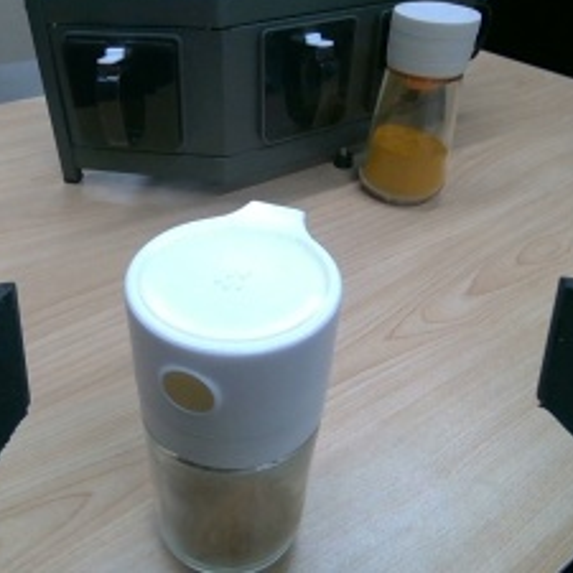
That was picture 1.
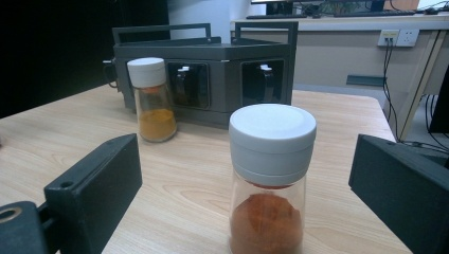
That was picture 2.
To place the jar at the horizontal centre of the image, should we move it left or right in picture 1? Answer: Left
